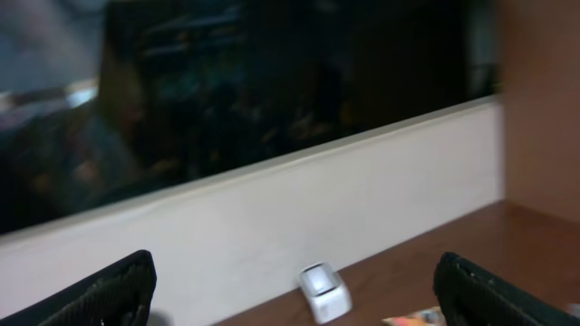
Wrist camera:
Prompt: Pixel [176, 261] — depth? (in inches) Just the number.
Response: 28.2

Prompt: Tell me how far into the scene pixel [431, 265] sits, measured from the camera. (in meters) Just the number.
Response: 0.815

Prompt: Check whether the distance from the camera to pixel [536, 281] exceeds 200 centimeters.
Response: Nope.

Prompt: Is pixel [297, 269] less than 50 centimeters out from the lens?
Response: Nope.

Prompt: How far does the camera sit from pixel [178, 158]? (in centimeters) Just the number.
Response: 72.4

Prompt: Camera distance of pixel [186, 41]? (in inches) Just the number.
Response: 27.0

